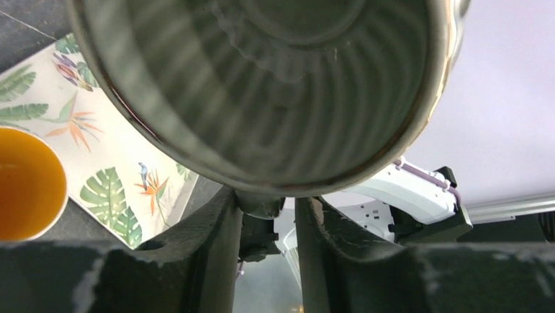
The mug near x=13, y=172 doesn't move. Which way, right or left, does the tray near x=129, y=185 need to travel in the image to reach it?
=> left
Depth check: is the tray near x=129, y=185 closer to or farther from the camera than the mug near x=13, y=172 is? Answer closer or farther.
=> farther
